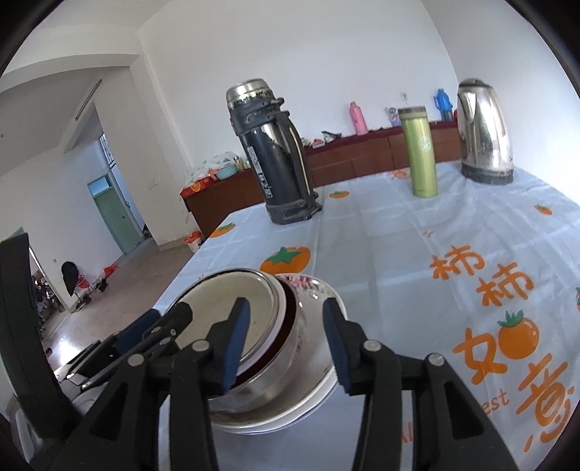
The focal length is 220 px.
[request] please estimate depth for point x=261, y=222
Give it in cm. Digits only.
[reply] 56.7
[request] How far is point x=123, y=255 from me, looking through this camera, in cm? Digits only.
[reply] 489.4
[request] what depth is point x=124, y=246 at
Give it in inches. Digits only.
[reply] 193.2
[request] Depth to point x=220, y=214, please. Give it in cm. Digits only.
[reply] 255.2
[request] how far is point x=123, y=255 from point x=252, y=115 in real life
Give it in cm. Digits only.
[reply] 623.9
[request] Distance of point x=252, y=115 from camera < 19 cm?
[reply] Nope
